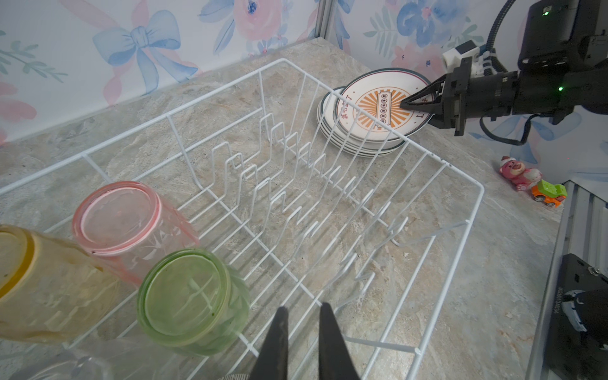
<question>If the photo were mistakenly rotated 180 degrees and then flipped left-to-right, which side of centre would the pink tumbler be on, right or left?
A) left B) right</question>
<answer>A) left</answer>
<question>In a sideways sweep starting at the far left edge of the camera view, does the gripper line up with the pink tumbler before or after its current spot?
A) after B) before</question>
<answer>B) before</answer>
